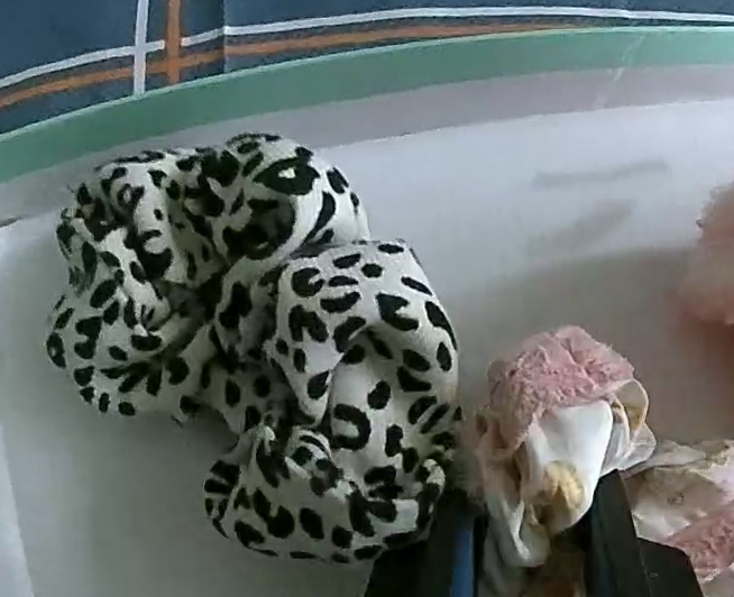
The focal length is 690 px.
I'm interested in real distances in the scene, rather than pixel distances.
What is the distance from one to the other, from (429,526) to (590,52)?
112mm

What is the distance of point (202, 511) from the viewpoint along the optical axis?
0.445 feet

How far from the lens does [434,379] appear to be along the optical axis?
0.11m

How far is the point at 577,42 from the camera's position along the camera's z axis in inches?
5.70

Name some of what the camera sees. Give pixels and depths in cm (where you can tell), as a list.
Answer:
- pink lace cuff (566, 442)
- black-and-white leopard-print fabric scrunchie (257, 341): 11.4 cm

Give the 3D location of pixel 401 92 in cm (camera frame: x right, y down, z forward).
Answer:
(0.7, -4.6, 15.0)

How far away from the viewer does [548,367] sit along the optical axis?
0.11 metres

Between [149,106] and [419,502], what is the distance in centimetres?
9.5

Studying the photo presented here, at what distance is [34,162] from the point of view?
0.14 m

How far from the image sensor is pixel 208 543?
0.13 m

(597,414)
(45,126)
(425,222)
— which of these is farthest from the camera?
(425,222)

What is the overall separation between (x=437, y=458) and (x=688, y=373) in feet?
0.23

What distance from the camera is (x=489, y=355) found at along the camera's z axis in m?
0.15

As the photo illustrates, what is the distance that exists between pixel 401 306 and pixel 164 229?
0.05 metres

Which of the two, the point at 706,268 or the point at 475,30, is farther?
the point at 475,30

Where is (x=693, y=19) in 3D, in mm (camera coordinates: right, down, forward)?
(97, -88, 183)

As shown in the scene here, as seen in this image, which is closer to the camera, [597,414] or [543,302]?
[597,414]

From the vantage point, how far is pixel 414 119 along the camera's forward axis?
157mm
